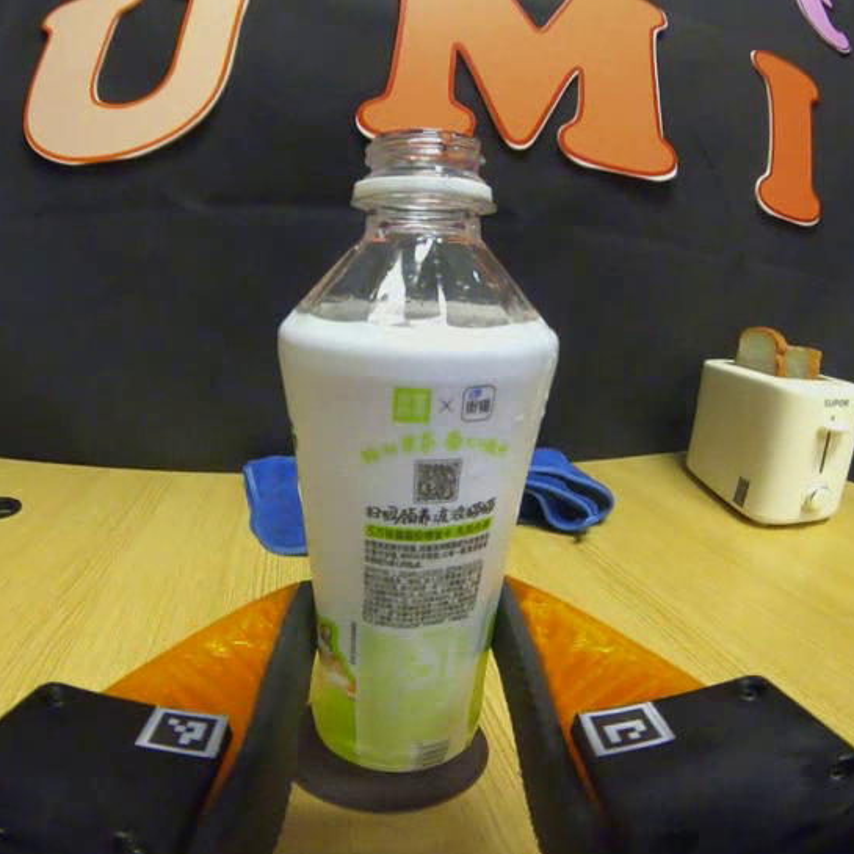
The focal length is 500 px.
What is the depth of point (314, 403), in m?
0.087
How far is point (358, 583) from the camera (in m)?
0.095
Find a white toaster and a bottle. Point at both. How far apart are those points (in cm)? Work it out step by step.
White toaster: at (778, 423), depth ≈ 37.8 cm
Bottle: at (416, 337), depth ≈ 7.8 cm
Offset in the image plane ≈ 36.8 cm
Depth offset = 37.8 - 7.8 = 30.0 cm
Total distance = √(offset in the image plane² + depth offset²) = √(36.8² + 30.0²) = 47.5 cm
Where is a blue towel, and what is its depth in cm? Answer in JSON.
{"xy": [568, 502], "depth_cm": 40.6}
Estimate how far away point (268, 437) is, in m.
0.510
